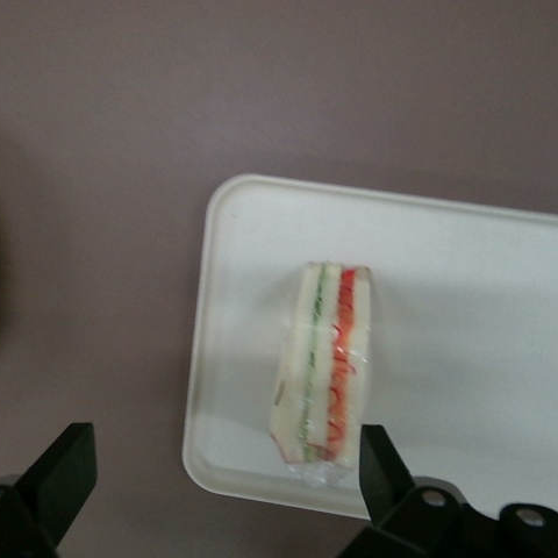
### At which pixel can you see a cream tray, and how far away, in centimetres?
(494, 315), 34 centimetres

### Exceeds 8 centimetres in width: the sandwich? (yes/no)
no

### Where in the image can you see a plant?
I can't tell, because I don't see any plant.

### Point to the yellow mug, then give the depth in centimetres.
I can't answer that: there isn't a yellow mug in the photo.

